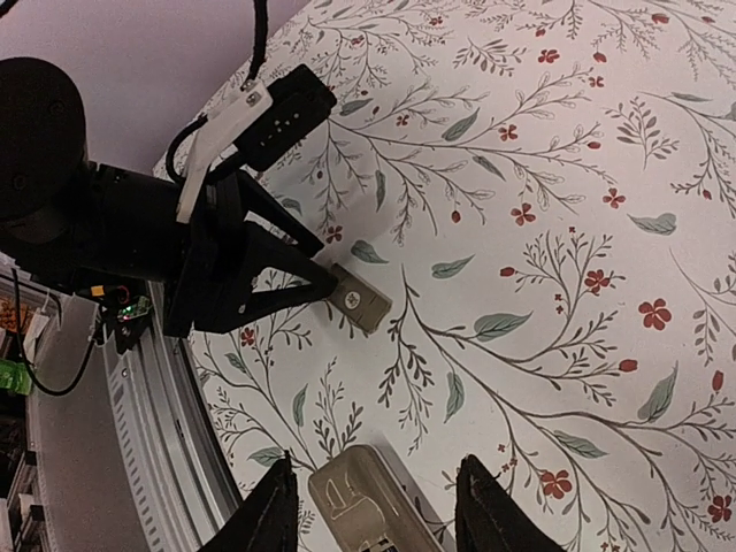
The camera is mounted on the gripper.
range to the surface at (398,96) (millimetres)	300
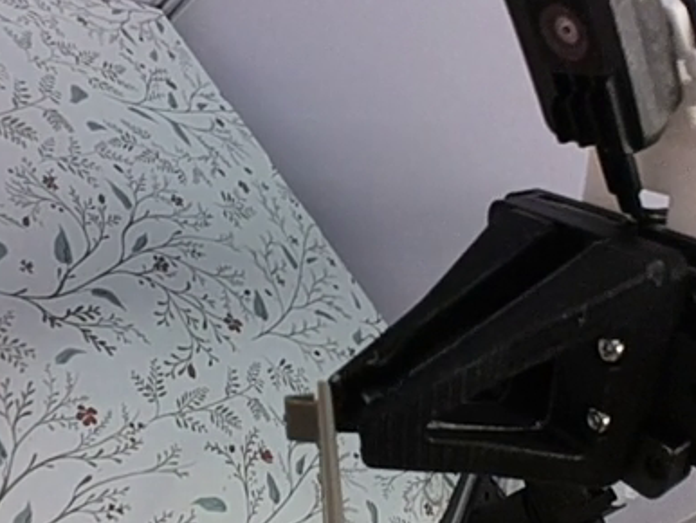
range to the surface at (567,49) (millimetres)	137
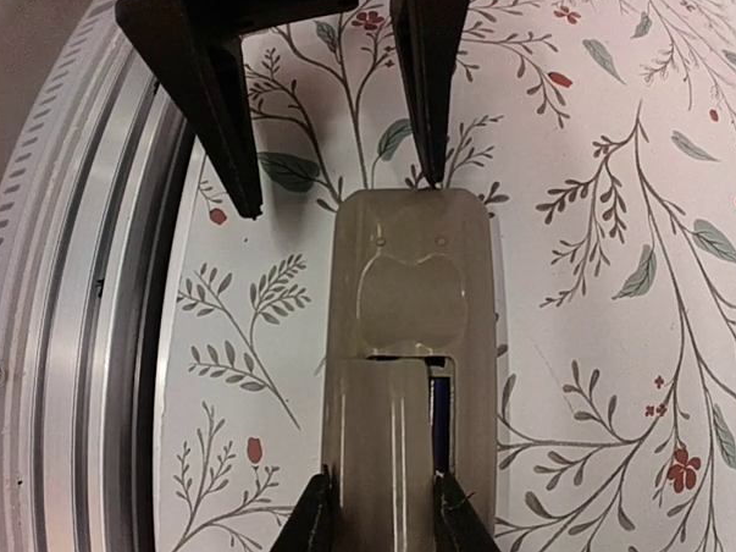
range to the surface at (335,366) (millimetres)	105
